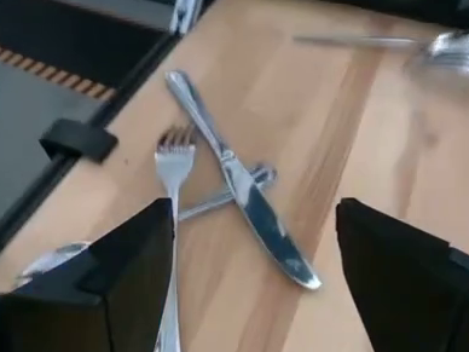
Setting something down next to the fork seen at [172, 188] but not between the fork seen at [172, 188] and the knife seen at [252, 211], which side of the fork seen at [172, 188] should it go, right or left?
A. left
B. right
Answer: A
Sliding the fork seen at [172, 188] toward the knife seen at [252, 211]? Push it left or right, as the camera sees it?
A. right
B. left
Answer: A
